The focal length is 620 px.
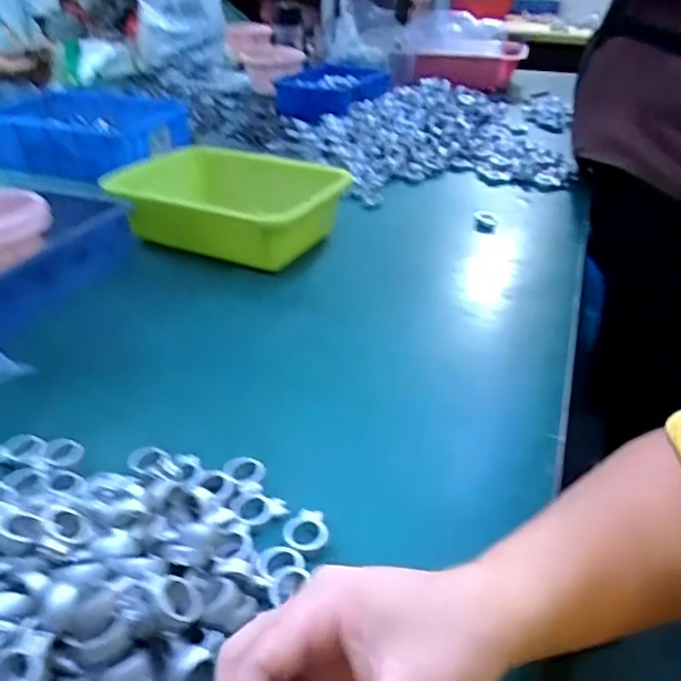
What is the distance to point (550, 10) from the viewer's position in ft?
4.840

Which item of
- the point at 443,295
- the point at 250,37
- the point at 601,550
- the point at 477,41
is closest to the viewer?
the point at 601,550

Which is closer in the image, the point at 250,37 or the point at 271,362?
the point at 271,362

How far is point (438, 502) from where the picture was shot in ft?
1.769

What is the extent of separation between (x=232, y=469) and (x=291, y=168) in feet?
1.579

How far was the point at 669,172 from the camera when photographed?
0.708 meters

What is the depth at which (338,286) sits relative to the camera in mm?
701

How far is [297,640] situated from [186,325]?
0.459m

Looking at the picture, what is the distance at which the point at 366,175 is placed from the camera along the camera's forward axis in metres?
0.942

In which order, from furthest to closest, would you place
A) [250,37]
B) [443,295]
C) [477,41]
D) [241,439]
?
[250,37] > [477,41] > [443,295] > [241,439]

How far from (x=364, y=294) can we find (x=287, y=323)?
95 millimetres

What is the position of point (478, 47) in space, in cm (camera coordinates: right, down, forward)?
(28.9, -61.4, 129.4)

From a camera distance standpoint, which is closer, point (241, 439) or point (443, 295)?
point (241, 439)

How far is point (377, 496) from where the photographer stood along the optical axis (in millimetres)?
565

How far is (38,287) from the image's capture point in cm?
60.0

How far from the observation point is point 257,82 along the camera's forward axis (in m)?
1.427

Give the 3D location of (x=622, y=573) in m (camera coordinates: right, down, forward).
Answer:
(0.129, 0.107, 0.282)

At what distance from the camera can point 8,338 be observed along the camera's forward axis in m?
0.555

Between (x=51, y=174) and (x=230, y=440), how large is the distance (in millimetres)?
632

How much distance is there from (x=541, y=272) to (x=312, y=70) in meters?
0.798

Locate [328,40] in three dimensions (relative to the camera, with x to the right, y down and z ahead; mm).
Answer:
(-29, -742, 1529)

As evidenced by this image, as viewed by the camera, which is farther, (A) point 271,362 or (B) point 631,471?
(A) point 271,362

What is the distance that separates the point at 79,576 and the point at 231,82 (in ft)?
4.453
